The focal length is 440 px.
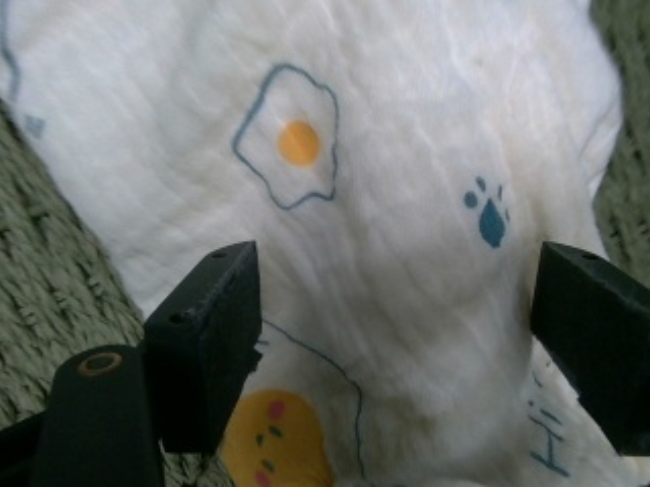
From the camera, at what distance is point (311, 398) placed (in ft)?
0.316

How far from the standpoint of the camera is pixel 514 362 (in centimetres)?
8.6

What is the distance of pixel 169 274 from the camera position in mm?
102

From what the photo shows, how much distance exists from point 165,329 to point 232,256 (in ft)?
0.078

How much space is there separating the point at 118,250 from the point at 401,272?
64 mm

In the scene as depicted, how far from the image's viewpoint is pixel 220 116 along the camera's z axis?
0.347 feet

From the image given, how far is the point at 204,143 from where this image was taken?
99 millimetres

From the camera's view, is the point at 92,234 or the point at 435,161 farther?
the point at 92,234

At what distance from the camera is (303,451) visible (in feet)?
0.359

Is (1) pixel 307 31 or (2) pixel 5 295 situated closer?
(1) pixel 307 31

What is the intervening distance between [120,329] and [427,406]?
0.087 metres

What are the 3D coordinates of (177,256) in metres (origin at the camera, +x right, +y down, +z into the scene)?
(-0.032, 0.003, 0.101)

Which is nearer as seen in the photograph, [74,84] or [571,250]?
[571,250]

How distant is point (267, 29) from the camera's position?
8.8 cm

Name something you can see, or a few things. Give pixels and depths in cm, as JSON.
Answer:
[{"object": "cloth", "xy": [386, 183], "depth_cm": 8.5}]

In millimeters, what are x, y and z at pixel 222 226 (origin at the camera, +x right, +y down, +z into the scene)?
(-22, -4, 98)

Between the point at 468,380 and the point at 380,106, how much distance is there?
0.063 metres

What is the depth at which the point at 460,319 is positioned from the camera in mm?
97
